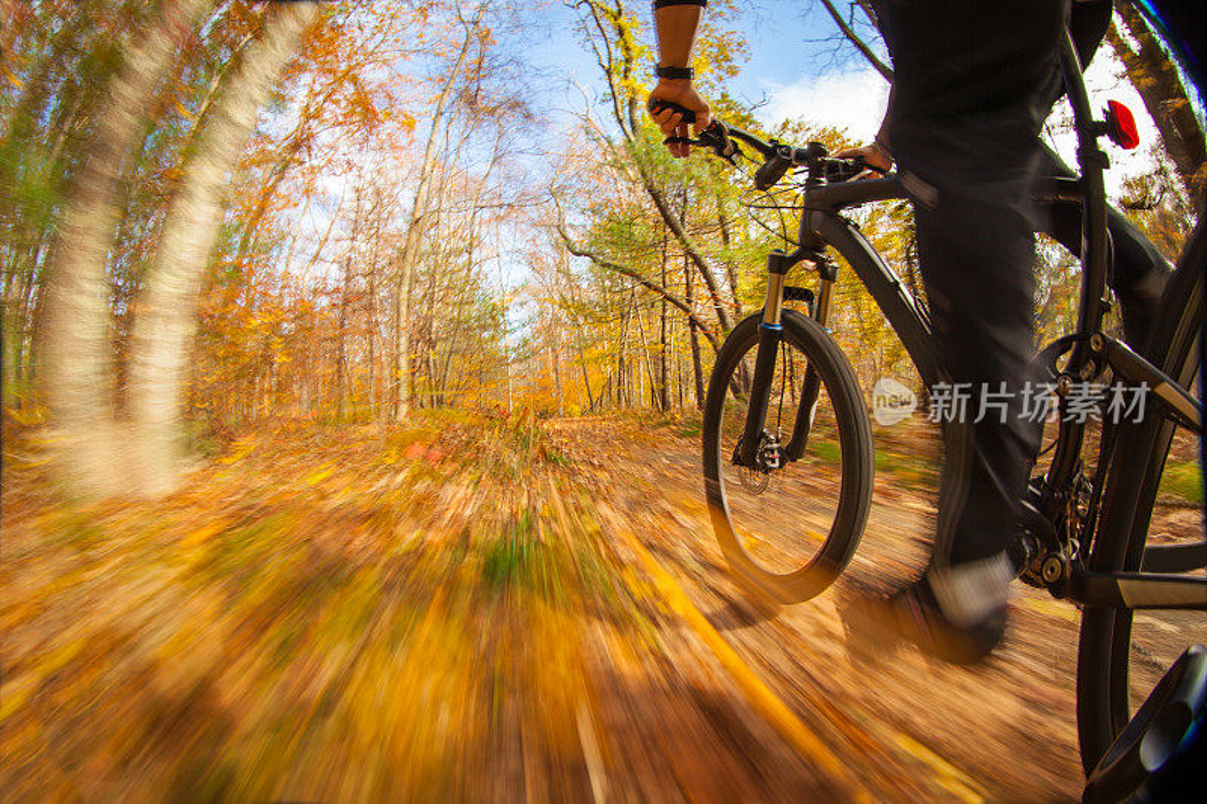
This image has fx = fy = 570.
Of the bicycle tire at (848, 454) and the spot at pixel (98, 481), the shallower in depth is the bicycle tire at (848, 454).
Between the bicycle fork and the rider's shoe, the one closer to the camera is the rider's shoe.
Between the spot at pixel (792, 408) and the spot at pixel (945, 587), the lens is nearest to the spot at pixel (945, 587).
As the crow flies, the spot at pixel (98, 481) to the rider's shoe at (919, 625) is 8 ft.
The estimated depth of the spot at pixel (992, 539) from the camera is 3 ft.
